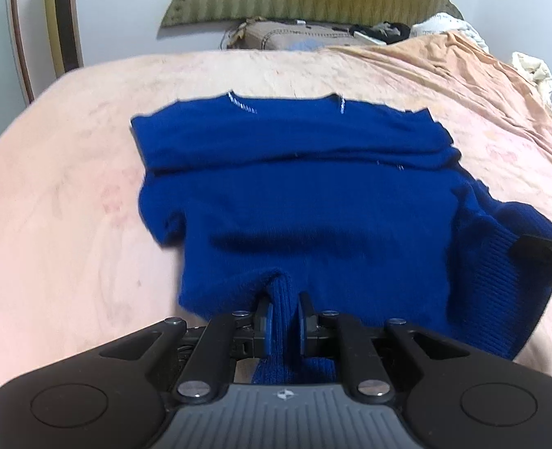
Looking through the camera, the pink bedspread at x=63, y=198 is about 284 mm away.
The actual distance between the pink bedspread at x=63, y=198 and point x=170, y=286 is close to 183 mm.
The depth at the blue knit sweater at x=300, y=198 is 304 mm.
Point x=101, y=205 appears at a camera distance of 282 mm.
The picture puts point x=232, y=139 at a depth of 365 mm.
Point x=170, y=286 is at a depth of 226 mm.
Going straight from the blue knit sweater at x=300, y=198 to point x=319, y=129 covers 137 mm.
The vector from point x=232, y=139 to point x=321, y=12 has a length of 1447 mm.
